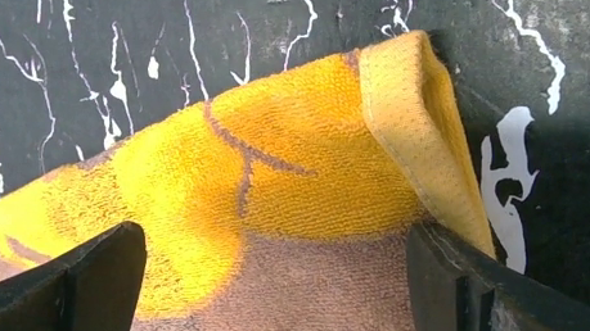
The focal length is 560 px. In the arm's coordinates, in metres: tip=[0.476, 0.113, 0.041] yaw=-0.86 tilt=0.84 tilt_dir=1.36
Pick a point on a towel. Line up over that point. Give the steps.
Towel: pixel (274, 189)
Spot straight below the gripper: (307, 216)
Offset right in the picture ≈ -0.010 m
Offset up in the picture ≈ 0.007 m
Picture right, in the arm's axes = (cos(yaw), sin(yaw)) = (cos(-0.86), sin(-0.86)) = (0.652, -0.758)
Picture up, in the arm's axes = (-sin(yaw), cos(yaw)) = (0.758, 0.652)
Move = offset right × picture right + offset up × picture up = -0.010 × (0.652, -0.758) + 0.007 × (0.758, 0.652) = (-0.001, 0.012) m
Goal = tip + move = (0.476, 0.113) + (-0.001, 0.012) = (0.475, 0.125) m
Distance to move = √((-0.001)² + 0.012²) = 0.012 m
Lined up already (within 0.02 m)? 0.012 < 0.02, so yes
